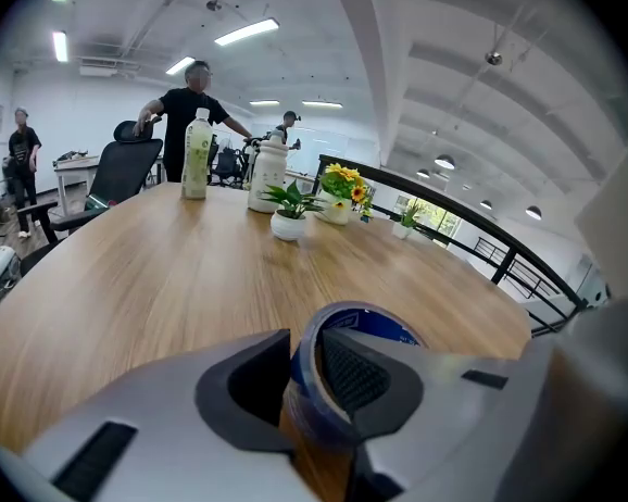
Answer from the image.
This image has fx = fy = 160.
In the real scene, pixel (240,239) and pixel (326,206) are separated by 27.6 cm, point to point.
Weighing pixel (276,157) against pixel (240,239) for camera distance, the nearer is pixel (240,239).
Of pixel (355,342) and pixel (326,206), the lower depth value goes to pixel (355,342).
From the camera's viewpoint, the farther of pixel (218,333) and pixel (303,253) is pixel (303,253).
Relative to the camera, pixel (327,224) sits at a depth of 44.4 cm.
